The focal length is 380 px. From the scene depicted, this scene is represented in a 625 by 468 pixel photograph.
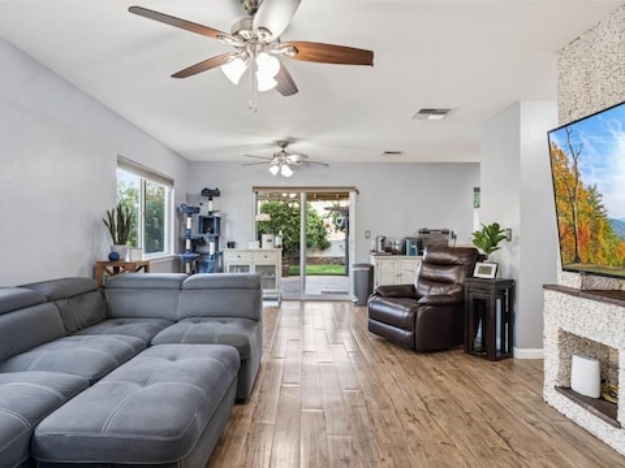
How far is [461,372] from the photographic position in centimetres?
331

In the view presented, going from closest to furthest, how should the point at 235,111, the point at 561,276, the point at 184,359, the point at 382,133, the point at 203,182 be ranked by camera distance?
the point at 184,359 < the point at 561,276 < the point at 235,111 < the point at 382,133 < the point at 203,182

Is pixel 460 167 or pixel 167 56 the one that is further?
pixel 460 167

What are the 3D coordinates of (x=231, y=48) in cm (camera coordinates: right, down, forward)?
(-58, -132, 269)

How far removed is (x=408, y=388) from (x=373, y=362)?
0.62 meters

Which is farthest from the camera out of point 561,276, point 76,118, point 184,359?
point 76,118

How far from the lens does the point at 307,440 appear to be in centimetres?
216

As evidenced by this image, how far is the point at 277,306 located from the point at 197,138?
116 inches

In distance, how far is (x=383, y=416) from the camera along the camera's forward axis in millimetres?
2456

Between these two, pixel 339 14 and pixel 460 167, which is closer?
pixel 339 14

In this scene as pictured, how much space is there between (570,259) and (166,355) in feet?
8.62

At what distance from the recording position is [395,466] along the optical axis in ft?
6.34

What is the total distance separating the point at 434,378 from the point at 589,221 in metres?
1.66

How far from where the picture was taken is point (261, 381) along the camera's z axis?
3.01m

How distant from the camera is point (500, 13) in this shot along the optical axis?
2.27 m

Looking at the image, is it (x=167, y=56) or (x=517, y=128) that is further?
(x=517, y=128)

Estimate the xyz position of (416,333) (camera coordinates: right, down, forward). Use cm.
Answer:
(103, 99, 380)

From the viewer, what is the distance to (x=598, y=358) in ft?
8.34

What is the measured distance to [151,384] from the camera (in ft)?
5.74

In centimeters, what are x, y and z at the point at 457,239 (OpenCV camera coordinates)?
(270, 11, 711)

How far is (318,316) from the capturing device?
5.57 m

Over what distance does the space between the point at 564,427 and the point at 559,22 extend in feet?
8.20

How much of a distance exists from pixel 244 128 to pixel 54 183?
2258mm
